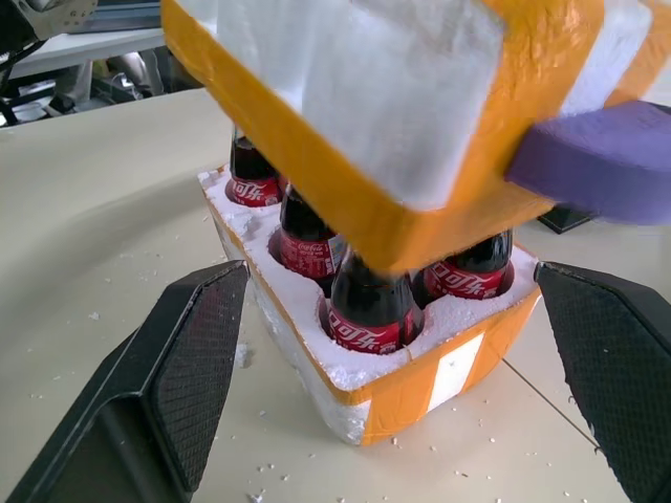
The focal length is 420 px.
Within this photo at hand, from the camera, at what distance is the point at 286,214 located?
288 millimetres

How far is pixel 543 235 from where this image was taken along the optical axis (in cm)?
46.2

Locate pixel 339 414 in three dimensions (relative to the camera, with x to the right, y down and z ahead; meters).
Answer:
(0.005, 0.098, 0.249)

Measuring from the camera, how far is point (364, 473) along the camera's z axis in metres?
0.278

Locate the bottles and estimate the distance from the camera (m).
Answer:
[368, 304], 0.225 m

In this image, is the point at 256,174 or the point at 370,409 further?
the point at 256,174

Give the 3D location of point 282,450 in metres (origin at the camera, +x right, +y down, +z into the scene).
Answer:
(-0.034, 0.140, 0.289)

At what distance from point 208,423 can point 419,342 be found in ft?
0.604

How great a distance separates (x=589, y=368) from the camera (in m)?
0.080

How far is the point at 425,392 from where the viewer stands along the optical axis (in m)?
0.267

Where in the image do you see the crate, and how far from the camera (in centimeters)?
(440, 387), 27.9 centimeters

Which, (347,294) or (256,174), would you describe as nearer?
(347,294)

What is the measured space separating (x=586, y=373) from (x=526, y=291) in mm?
197

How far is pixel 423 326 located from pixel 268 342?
0.155m

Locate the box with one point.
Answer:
[387,115]

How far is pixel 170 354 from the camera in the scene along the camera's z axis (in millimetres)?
62

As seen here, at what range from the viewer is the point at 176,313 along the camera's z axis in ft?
0.227

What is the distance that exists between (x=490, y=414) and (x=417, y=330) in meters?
0.114

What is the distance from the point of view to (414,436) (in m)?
0.296

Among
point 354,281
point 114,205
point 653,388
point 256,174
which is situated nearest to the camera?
point 653,388
